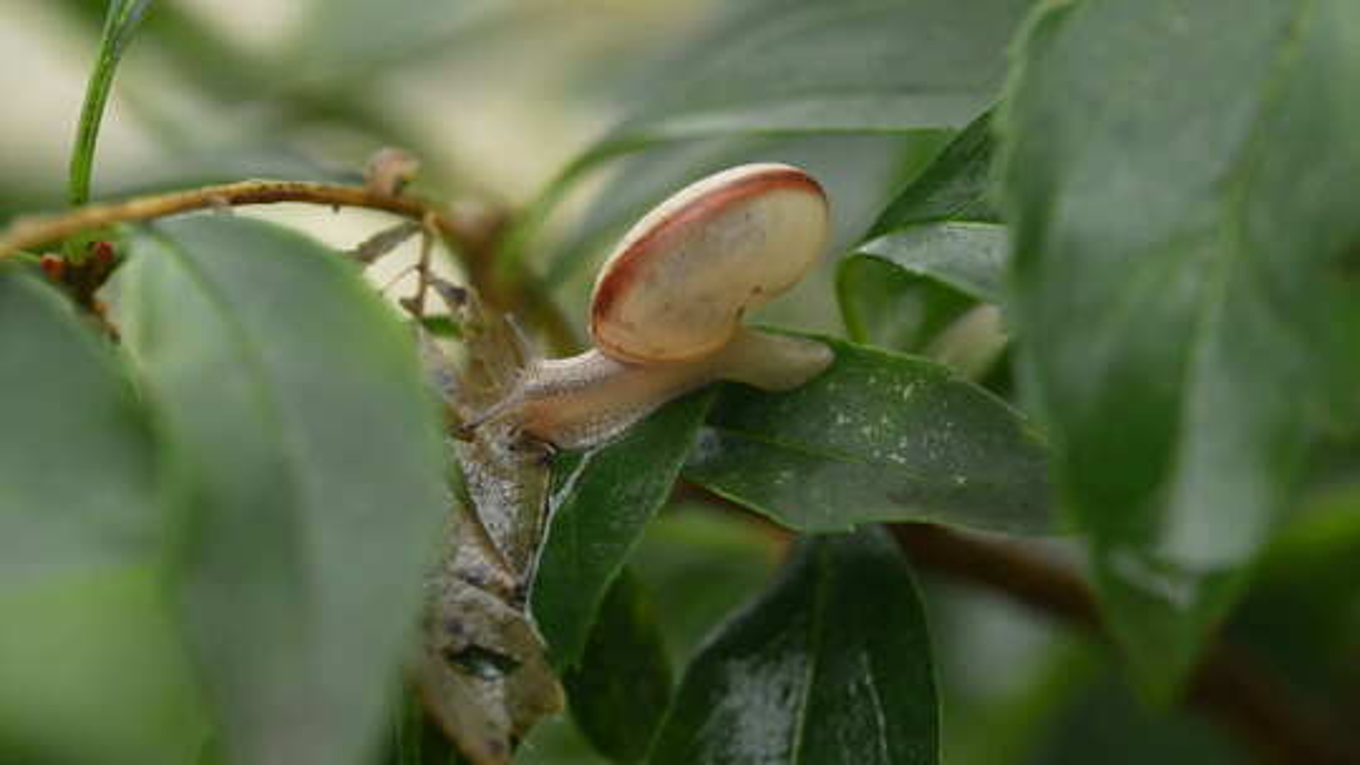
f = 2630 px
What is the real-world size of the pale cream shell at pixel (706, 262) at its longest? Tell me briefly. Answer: 1.7 centimetres, roughly.
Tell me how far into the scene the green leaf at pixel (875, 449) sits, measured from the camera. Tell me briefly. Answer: Its depth is about 15.3 centimetres.
